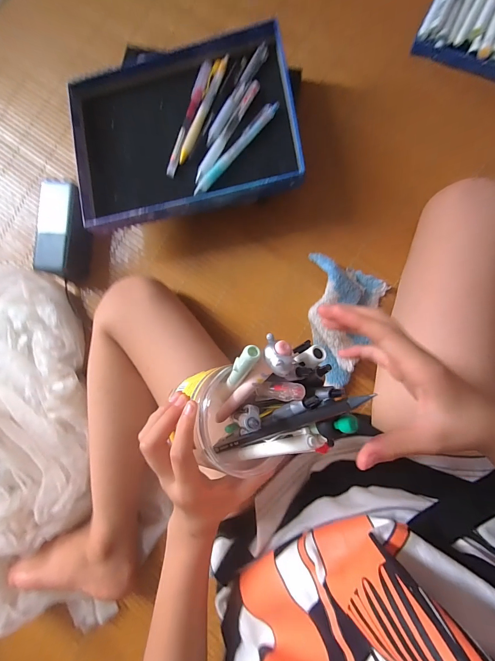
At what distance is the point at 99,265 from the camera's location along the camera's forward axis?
47.3 cm

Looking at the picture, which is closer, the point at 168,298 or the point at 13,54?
the point at 168,298

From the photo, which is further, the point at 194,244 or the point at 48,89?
the point at 48,89

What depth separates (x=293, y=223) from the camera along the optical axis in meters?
0.429

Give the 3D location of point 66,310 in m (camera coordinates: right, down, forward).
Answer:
(-0.262, -0.029, 0.443)

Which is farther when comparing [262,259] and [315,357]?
[262,259]

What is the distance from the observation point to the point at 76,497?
40.3 cm

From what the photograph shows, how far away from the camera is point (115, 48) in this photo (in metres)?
0.466

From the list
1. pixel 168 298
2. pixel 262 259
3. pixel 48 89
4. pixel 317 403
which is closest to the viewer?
pixel 317 403

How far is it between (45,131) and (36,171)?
0.064 m

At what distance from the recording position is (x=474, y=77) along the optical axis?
388mm

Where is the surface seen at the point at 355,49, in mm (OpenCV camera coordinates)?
(147, -383, 418)

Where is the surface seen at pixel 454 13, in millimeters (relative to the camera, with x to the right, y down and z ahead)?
(252, -386, 373)

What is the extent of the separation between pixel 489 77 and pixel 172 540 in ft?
2.061

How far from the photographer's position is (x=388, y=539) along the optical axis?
0.691ft

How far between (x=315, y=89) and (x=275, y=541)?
55.3cm

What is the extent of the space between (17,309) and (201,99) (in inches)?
14.71

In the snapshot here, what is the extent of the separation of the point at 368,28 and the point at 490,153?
23.4cm

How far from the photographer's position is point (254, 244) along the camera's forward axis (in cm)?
42.1

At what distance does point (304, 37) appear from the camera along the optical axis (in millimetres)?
430

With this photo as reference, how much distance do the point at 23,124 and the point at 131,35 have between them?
220mm

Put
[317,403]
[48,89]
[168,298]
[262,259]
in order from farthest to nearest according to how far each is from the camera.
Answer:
1. [48,89]
2. [262,259]
3. [168,298]
4. [317,403]

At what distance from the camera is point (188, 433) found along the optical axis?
0.211 metres
